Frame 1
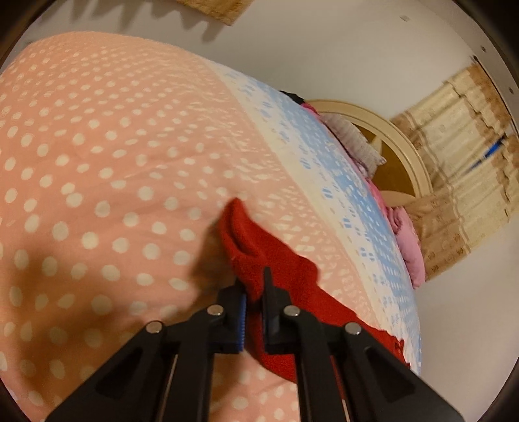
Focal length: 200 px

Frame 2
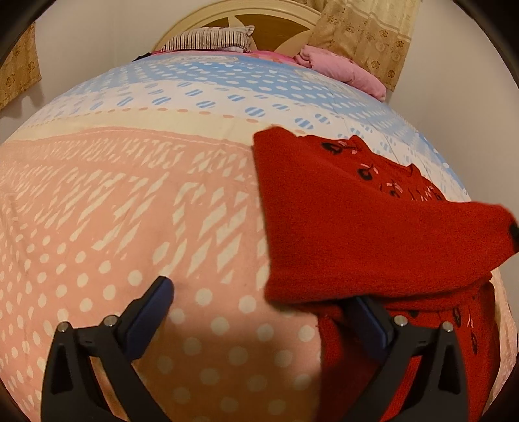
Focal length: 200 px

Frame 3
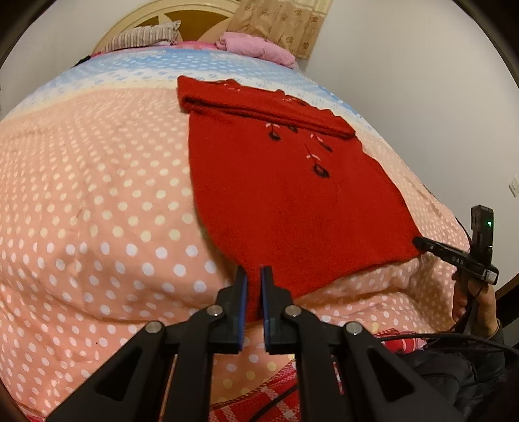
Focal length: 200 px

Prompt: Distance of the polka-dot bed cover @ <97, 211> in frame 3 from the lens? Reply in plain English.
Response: Approximately 13.7 cm.

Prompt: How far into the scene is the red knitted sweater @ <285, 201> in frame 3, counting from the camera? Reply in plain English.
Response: About 19.2 cm from the camera.

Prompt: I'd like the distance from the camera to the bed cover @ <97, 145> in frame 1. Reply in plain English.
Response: It's roughly 9.7 cm from the lens.

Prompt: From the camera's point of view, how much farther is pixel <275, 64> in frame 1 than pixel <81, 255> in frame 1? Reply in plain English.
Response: My estimate is 136.5 cm.

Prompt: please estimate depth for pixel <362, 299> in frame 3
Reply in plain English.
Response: Its depth is about 20.7 cm.

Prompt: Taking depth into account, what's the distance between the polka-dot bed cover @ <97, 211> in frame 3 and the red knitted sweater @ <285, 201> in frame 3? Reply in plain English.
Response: Straight line: 17.8 cm.

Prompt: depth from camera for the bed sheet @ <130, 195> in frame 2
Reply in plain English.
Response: That's 13.6 cm.

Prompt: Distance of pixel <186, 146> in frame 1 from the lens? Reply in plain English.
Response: 15.9 cm.

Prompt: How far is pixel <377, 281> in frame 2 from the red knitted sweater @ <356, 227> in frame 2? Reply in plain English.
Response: It comes to 4.2 cm.

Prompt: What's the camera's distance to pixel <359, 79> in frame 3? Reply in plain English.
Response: Close to 141.3 cm.

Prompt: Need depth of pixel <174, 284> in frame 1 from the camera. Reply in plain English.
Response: It's about 10.0 cm away.

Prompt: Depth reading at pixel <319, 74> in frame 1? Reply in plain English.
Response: Depth: 140.9 cm.

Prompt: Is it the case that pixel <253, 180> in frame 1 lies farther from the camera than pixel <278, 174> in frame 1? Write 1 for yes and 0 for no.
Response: 0

